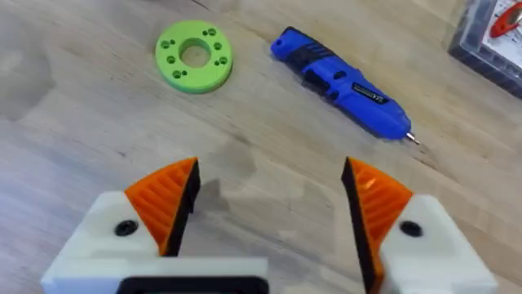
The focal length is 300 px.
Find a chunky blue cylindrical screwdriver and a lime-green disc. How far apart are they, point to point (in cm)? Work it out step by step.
Chunky blue cylindrical screwdriver: at (336, 80), depth: about 36.6 cm
Lime-green disc: at (191, 33), depth: about 35.8 cm
Offset across the image: about 18.5 cm
Depth offset = 36.6 - 35.8 = 0.8 cm
Total distance = sqrt(offset across the image^2 + depth offset^2) = sqrt(18.5^2 + 0.8^2) = 18.5 cm
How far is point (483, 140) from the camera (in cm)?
44.4
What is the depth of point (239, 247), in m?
0.348
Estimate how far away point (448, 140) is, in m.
0.431
